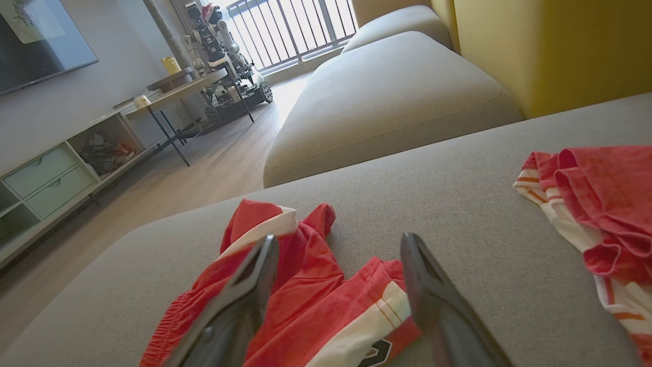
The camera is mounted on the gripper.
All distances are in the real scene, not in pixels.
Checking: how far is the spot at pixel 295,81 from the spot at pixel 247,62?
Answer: Around 23.0 inches.
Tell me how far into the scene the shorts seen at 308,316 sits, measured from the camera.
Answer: Around 8.3 inches.
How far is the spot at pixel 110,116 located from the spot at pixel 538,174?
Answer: Around 101.5 inches.
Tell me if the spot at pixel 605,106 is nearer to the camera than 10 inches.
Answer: No.
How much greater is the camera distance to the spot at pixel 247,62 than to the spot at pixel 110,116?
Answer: Around 27.0 inches.
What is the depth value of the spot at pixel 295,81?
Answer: Around 128.7 inches.
